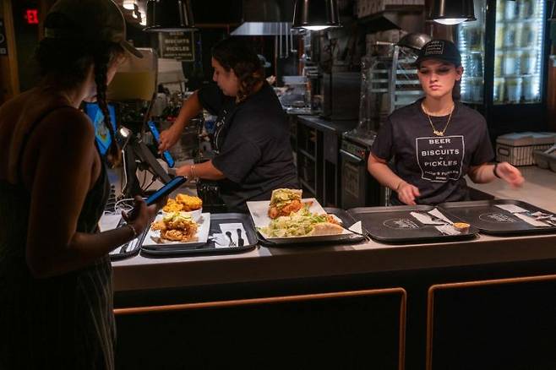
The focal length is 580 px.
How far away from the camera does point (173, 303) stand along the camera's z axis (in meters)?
2.07

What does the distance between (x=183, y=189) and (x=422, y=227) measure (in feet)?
5.89

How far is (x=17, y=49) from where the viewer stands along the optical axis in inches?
307

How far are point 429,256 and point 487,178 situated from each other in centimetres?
97

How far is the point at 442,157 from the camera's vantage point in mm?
2865

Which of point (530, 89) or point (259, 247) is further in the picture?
point (530, 89)

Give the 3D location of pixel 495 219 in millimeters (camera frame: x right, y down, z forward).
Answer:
(888, 140, 2377)

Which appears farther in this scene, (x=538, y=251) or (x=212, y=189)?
(x=212, y=189)

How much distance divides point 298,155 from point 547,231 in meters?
5.70

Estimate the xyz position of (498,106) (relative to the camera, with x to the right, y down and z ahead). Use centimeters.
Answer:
(172, -61, 453)

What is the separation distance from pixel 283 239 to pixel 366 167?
2.97 metres

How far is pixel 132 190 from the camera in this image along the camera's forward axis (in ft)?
9.04

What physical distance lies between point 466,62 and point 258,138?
108 inches

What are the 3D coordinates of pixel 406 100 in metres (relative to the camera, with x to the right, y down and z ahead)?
(1.09, -0.72, 4.96)

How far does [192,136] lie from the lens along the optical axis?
3.97 metres

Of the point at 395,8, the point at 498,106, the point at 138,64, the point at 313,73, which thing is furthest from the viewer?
the point at 313,73

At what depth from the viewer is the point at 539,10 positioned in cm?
452

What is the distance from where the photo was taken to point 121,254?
196 centimetres

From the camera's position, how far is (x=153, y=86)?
2791 mm

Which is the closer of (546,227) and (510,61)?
(546,227)

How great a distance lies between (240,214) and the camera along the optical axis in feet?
8.09

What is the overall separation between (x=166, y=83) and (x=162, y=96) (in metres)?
0.63

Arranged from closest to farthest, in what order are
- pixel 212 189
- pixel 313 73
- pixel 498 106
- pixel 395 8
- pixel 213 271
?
1. pixel 213 271
2. pixel 212 189
3. pixel 498 106
4. pixel 395 8
5. pixel 313 73
